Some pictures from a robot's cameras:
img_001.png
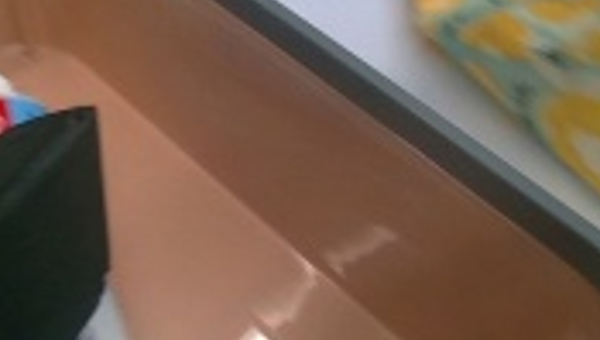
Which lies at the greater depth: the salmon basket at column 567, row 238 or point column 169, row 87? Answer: point column 169, row 87
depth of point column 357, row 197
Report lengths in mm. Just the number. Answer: 211
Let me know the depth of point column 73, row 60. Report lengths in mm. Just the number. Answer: 296
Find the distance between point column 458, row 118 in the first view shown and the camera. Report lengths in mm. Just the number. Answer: 292
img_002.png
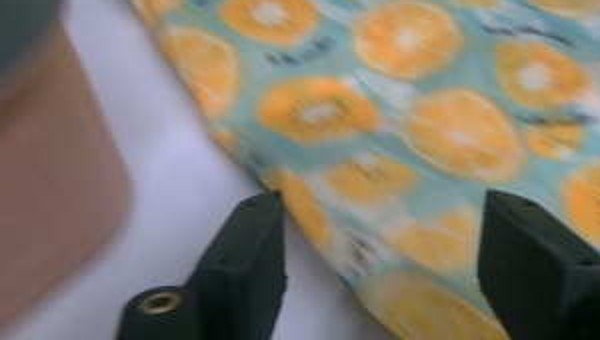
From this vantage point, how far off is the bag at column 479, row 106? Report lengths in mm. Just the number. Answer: 180
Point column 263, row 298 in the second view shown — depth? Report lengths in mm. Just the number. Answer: 78
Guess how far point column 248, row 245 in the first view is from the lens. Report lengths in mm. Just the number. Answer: 254
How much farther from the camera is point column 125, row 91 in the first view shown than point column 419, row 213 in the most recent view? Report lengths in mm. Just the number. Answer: 136
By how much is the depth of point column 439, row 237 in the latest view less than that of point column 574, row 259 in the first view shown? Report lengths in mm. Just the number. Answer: 22
